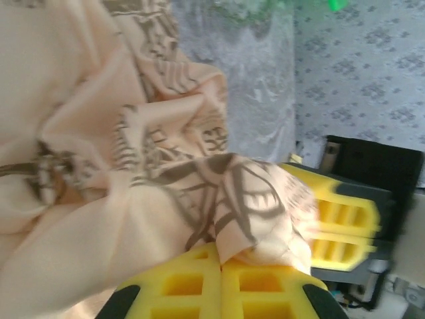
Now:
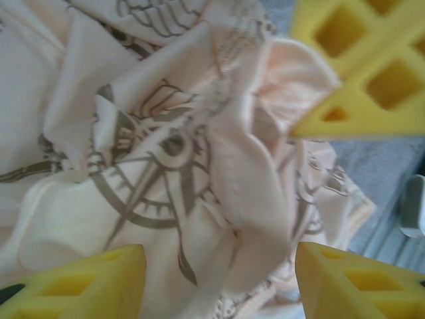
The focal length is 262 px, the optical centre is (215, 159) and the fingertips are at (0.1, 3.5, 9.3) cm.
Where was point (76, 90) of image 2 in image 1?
[90, 105]
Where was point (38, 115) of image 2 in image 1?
[37, 112]
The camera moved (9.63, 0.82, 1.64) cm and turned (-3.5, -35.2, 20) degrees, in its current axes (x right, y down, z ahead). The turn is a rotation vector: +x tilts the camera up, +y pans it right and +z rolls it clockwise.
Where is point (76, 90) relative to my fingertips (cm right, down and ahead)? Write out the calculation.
In image 1: (90, 105)
Lens distortion: small
Without the rotation = (90, 105) rotated by (3.5, 35.2, -20) degrees = (244, 109)
Disparity in x = 244 - 76 = 168 px
Pixels from centre = 244 - 215 = 29 px
Depth = (focal length * move right - pixels from centre * move ahead) / disparity = (262 * 9.63 - 29 * 1.64) / 168 = (2523.06 - 47.56) / 168 = 2475.5 / 168 = 14.7 cm
Right of the camera = (x - centre x) * depth / focal length = (76 - 215) * 14.7 / 262 = -7.8 cm
Down from the camera = (y - centre y) * depth / focal length = (90 - 159) * 14.7 / 262 = -3.9 cm
From the fingertips = (right, down, depth) - fingertips = (-7.8, -3.9, 14.7) - (0.1, 3.5, 9.3) = (-7.9, -7.4, 5.4) cm
Between the fingers? no
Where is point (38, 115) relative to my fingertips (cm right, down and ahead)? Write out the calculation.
In image 1: (37, 112)
Lens distortion: small
Without the rotation = (37, 112) rotated by (3.5, 35.2, -20) degrees = (210, 133)
Disparity in x = 210 - 38 = 172 px
Pixels from centre = 210 - 215 = -5 px
Depth = (focal length * move right - pixels from centre * move ahead) / disparity = (262 * 9.63 - (-5) * 1.64) / 172 = (2523.06 - (-8.2)) / 172 = 2531.26 / 172 = 14.7 cm
Right of the camera ≈ -10.1 cm
Down from the camera ≈ -2.5 cm
From the fingertips = (right, down, depth) - fingertips = (-10.1, -2.5, 14.7) - (0.1, 3.5, 9.3) = (-10.2, -6.0, 5.4) cm
Between the fingers? no
